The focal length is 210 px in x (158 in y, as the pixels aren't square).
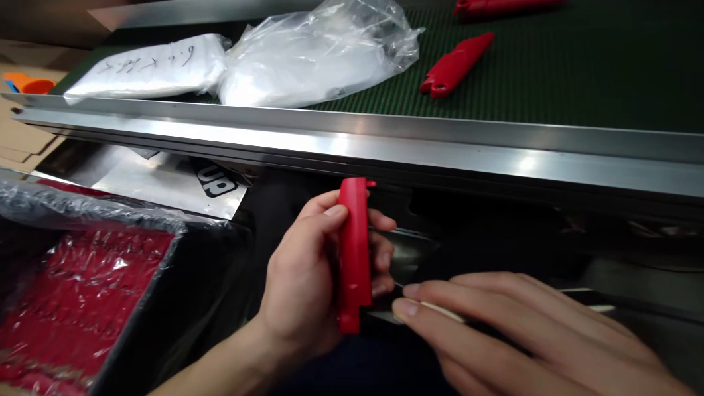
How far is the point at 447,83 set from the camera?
0.748 feet

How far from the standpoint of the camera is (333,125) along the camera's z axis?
8.80 inches

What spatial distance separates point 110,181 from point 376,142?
0.71m

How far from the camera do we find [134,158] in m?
0.48

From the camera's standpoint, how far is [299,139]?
0.770ft

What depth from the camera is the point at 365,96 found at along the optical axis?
0.850 ft

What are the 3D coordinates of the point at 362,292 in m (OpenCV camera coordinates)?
(0.005, 0.074, 0.137)

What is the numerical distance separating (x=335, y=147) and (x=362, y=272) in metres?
0.16

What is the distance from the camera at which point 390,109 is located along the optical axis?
0.25 m

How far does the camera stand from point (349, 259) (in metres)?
0.14

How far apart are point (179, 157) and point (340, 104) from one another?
1.651 ft

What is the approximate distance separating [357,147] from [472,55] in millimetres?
183

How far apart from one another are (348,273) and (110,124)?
42.2 cm

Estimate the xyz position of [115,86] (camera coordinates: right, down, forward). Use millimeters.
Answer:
(-326, -206, 221)

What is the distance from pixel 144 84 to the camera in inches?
9.14

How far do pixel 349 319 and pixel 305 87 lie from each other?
30.4 centimetres

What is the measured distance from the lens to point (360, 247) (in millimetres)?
143

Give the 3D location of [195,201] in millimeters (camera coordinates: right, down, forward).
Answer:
(-381, 13, 458)
